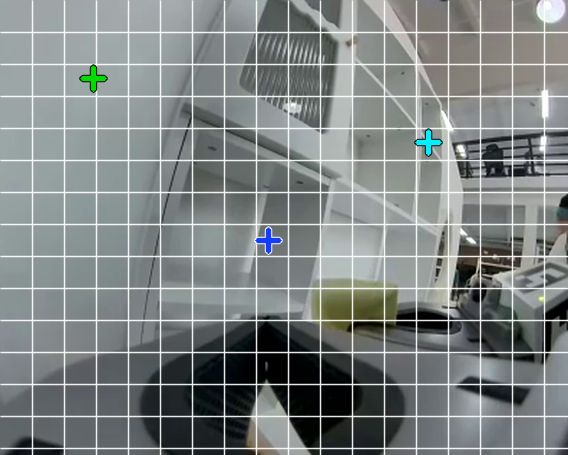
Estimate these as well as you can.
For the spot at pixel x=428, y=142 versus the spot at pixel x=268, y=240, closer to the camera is the spot at pixel x=268, y=240.
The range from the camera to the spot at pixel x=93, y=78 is 13 in.
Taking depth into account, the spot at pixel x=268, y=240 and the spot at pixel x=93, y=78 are 23 in apart.
